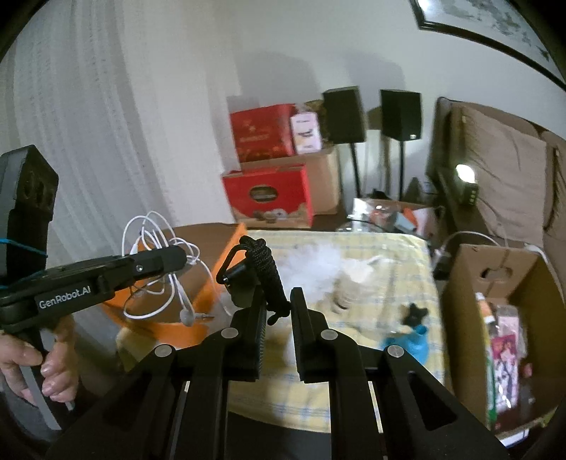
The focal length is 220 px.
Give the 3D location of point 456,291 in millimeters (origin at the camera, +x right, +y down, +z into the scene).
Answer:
(321, 102, 281)

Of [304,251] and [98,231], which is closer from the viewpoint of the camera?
[304,251]

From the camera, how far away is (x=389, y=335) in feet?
0.88

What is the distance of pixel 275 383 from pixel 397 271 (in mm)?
288

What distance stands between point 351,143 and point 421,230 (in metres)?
0.43

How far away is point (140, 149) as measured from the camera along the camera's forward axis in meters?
0.46

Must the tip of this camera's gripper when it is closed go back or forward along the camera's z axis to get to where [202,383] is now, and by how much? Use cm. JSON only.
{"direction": "back", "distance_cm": 7.7}

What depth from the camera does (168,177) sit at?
0.53 m

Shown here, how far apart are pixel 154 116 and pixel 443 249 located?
895 mm

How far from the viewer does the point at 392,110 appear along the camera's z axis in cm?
71.2

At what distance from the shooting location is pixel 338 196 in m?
0.92

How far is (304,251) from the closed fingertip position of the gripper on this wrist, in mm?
165

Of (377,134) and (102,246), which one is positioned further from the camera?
(377,134)

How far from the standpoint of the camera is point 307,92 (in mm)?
945

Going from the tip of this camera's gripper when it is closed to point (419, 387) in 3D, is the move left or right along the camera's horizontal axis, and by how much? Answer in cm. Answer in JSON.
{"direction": "right", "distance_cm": 4.6}

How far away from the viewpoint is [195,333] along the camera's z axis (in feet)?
0.84

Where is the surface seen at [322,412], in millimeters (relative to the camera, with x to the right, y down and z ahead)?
(55, 218, 197)

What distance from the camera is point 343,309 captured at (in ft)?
1.07

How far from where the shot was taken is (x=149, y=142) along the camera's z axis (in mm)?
459

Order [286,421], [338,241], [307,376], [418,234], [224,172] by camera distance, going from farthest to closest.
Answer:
[224,172]
[418,234]
[338,241]
[286,421]
[307,376]

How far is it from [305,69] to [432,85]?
0.66m

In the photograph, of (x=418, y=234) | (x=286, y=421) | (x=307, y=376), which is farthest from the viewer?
(x=418, y=234)

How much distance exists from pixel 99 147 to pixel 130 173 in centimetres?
12.2

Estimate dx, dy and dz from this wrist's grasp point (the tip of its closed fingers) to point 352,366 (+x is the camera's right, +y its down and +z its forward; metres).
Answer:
(0.024, 0.007, -0.070)

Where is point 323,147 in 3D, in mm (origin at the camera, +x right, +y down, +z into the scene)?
(188, -356, 822)

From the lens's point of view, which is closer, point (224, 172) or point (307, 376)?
point (307, 376)

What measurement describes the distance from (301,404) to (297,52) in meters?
1.30
